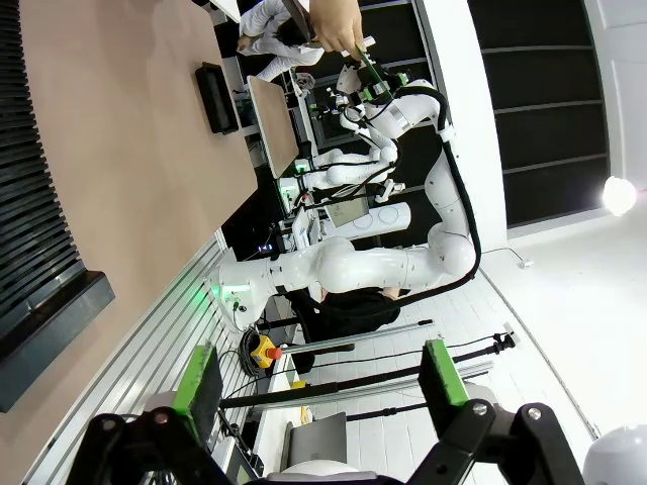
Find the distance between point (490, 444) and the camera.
Close to 0.097 metres.
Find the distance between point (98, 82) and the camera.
Close to 0.400 metres.
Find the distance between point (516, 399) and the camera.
Close to 2.671 metres.
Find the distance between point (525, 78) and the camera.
Close to 4.323 metres.
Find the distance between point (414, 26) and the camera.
Close to 4.181 metres.
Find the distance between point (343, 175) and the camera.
Close to 2.135 metres.
